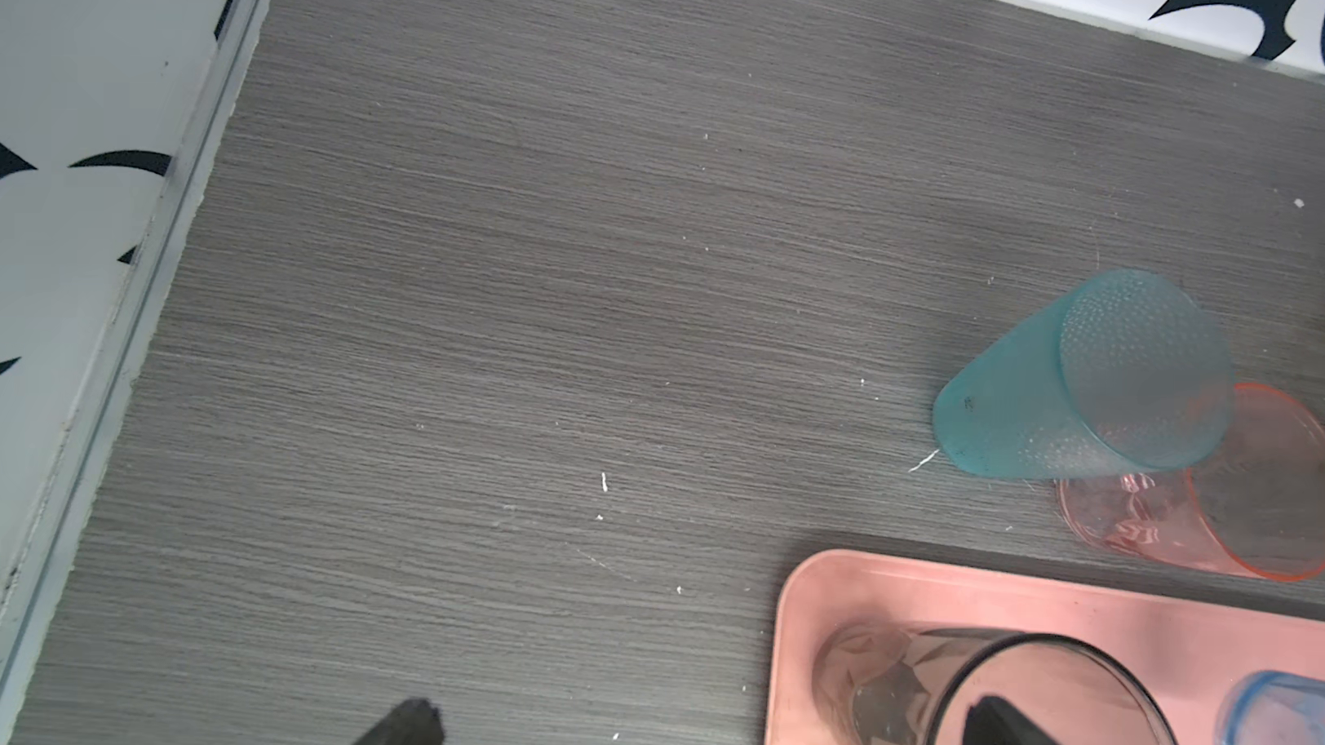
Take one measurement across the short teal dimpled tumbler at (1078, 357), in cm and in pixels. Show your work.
Physical size ≈ 7.3 cm
Endpoints: (1072, 291), (1090, 476)
Size in pixels = sqrt((1090 - 1072)^2 + (476 - 291)^2) = 186 px
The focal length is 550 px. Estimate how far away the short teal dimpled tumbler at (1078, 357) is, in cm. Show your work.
Distance from the camera = focal length * physical size / size in pixels = 550 * 7.3 / 186 = 21.6 cm
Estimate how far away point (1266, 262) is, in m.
0.386
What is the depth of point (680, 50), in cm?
36.2
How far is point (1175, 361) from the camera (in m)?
0.224
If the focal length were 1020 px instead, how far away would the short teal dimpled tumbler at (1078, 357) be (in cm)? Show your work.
Distance from the camera = focal length * physical size / size in pixels = 1020 * 7.3 / 186 = 40.0 cm
